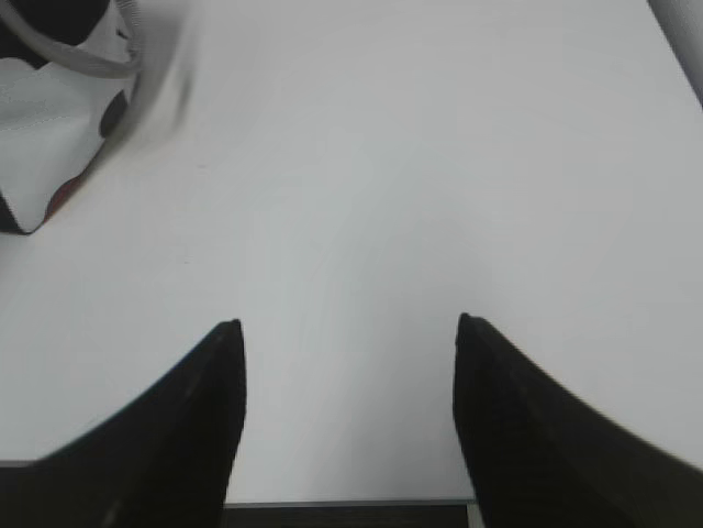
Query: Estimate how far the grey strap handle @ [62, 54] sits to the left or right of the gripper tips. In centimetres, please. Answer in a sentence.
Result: Measured sideways from the fingers, the position of the grey strap handle @ [62, 54] is 19.3 cm to the left.
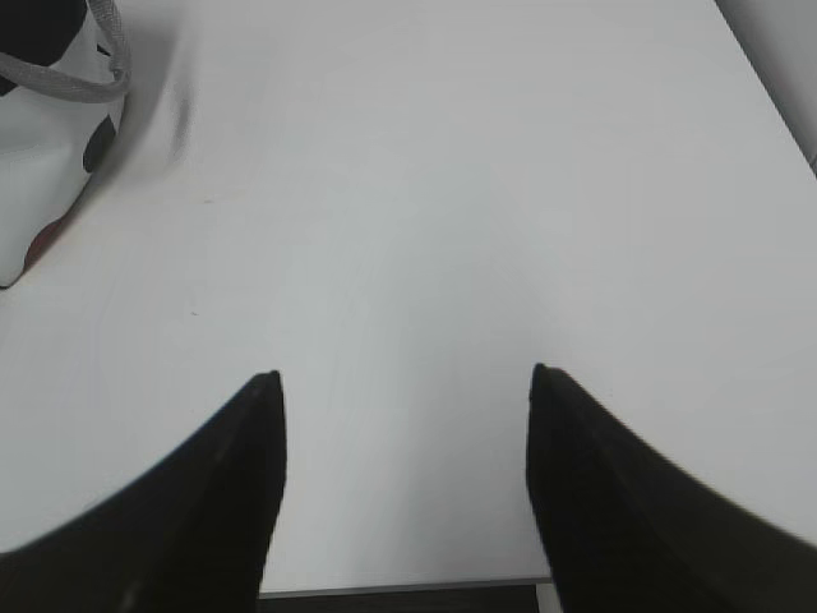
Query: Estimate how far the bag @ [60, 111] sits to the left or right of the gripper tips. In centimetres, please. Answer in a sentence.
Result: Measured sideways from the fingers, the position of the bag @ [60, 111] is 21.3 cm to the left.
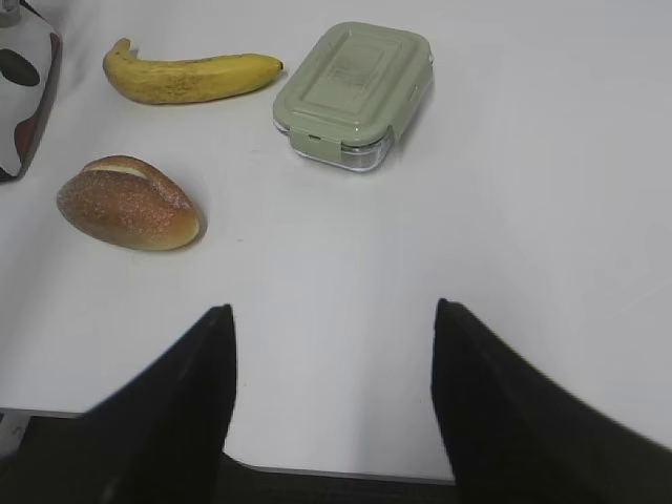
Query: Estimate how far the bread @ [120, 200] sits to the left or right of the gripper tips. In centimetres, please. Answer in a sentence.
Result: Measured sideways from the fingers, the position of the bread @ [120, 200] is 15.0 cm to the left.
